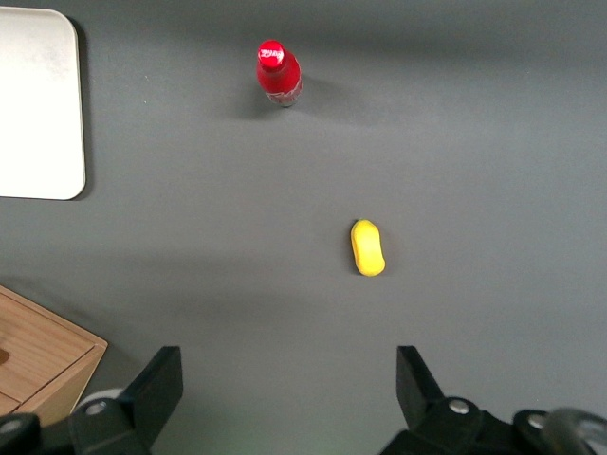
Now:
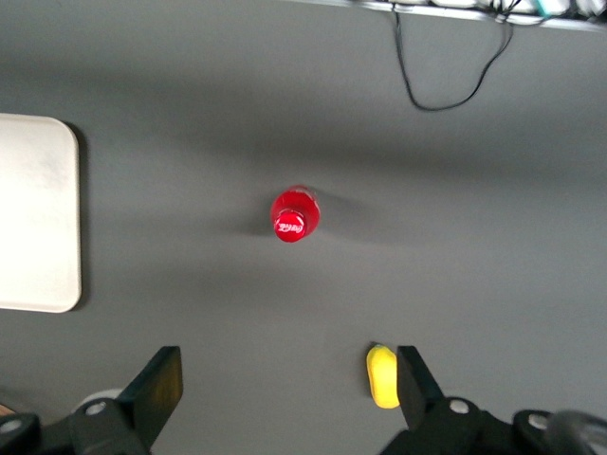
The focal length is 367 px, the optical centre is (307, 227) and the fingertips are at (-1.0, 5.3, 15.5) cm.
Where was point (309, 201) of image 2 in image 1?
[290, 54]
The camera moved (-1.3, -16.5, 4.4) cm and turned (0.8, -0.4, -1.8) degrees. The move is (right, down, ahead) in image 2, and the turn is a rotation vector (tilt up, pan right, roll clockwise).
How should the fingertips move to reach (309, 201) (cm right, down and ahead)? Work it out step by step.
Match in image 1: (290, 54)
Lens distortion: small
Corrected for the turn = (290, 54) rotated by (-0.8, 0.4, 1.8) degrees = (298, 60)
Disparity in y = 60 − 201 = -141 px
Pixels from centre = 60 − 227 = -167 px
Depth = (focal length × move down − pixels from centre × move ahead) / disparity = (367 × (-16.5) − (-167) × 4.4) / (-141) = (-6055.5 − (-734.8)) / (-141) = -5320.7 / (-141) = 37.7 cm
Right of the camera = (x − centre x) × depth / focal length = (309 − 307) × 37.7 / 367 = 0.2 cm
Down from the camera = (y − centre y) × depth / focal length = (201 − 227) × 37.7 / 367 = -2.7 cm
From the fingertips = (right, down, depth) − fingertips = (0.2, -2.7, 37.7) − (-1.0, 5.3, 15.5) = (1.2, -8.0, 22.2) cm
Would closing now pinch that exact spot? no
